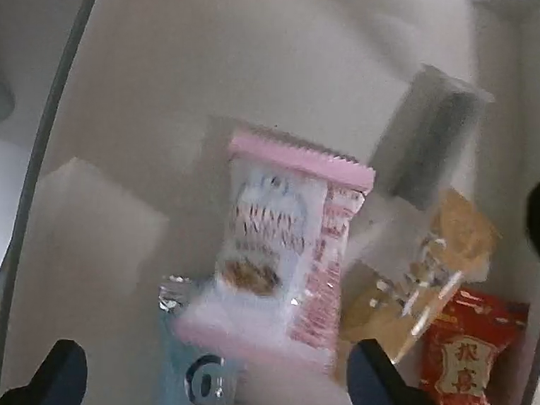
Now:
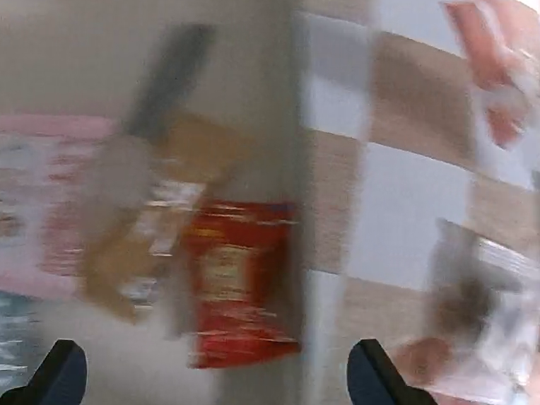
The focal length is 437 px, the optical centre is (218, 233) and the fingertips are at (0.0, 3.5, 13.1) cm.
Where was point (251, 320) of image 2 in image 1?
out of view
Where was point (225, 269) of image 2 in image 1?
[469, 363]
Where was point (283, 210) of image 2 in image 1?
[518, 310]
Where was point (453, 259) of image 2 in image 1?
out of view
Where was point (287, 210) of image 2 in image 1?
[522, 311]
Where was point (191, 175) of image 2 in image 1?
[454, 259]
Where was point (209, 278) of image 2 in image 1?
[453, 369]
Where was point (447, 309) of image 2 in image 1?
out of view
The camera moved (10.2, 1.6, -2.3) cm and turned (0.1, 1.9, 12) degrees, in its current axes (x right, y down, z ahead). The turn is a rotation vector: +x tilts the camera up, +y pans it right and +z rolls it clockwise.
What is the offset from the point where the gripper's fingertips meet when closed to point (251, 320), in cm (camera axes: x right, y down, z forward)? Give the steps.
Same point in image 1: out of view, so can't triangulate
Depth by eye ≈ 17.8 cm
Right of the camera = (x − centre x) × depth ÷ focal length = (251 − 218) × 17.8 ÷ 437 = 1.3 cm
Down from the camera = (y − centre y) × depth ÷ focal length = (320 − 233) × 17.8 ÷ 437 = 3.5 cm
Offset = (right, down, depth) − fingertips = (1.3, 3.5, 17.8) − (0.0, 3.5, 13.1) = (1.3, 0.0, 4.7) cm
If I closed now, would that point be between the fingertips? no
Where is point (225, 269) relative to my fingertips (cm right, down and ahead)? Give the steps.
Same point in image 1: (469, 363)
Lens distortion: too large to triangulate
Depth by eye ≈ 18.3 cm
Right of the camera = (x − centre x) × depth ÷ focal length = (225 − 218) × 18.3 ÷ 437 = 0.3 cm
Down from the camera = (y − centre y) × depth ÷ focal length = (269 − 233) × 18.3 ÷ 437 = 1.5 cm
Offset = (right, down, depth) − fingertips = (0.3, 1.5, 18.3) − (0.0, 3.5, 13.1) = (0.3, -2.0, 5.2) cm
If I closed now, would that point be between the fingertips? no
